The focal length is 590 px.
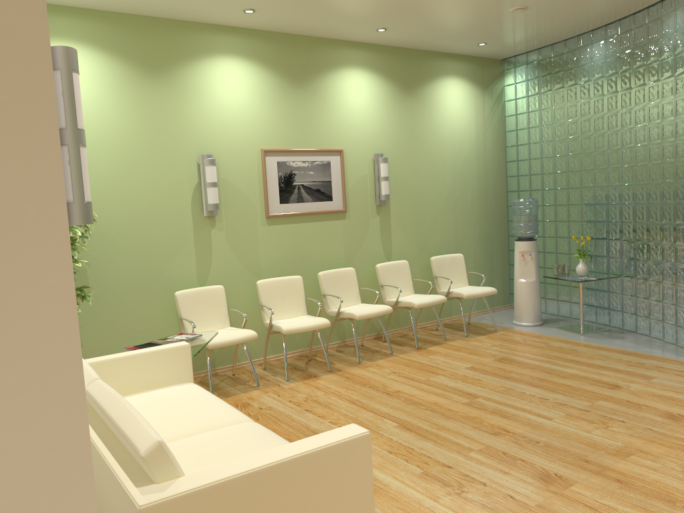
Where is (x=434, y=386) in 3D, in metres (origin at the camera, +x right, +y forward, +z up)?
(0.79, 5.03, -1.10)

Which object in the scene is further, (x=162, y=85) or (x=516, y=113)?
(x=516, y=113)

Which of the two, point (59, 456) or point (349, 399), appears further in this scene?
point (349, 399)

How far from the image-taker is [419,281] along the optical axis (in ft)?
23.8

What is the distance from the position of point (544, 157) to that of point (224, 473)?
6.54 metres

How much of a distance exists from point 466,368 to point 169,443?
328 cm

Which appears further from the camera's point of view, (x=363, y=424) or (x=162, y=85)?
(x=162, y=85)

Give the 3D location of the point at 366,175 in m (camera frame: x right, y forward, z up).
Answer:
(0.28, 6.71, 0.92)

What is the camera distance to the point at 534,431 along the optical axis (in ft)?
13.1

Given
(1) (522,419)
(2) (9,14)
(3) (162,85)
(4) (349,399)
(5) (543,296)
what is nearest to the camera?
(2) (9,14)

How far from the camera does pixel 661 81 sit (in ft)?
19.0

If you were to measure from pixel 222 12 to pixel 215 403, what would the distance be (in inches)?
142

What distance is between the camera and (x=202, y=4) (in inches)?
200

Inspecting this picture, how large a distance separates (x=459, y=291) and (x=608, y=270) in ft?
5.62

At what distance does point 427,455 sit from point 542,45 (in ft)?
18.2

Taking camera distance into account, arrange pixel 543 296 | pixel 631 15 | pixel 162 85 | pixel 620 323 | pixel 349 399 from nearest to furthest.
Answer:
pixel 349 399 < pixel 162 85 < pixel 631 15 < pixel 620 323 < pixel 543 296

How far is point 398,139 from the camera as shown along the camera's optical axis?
22.8 ft

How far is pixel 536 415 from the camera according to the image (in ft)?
13.9

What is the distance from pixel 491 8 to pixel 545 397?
3.61 meters

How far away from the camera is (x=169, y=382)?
381 centimetres

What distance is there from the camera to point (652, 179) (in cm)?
602

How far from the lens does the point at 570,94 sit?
7026mm

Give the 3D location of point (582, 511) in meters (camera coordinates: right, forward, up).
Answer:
(1.20, 2.96, -1.28)
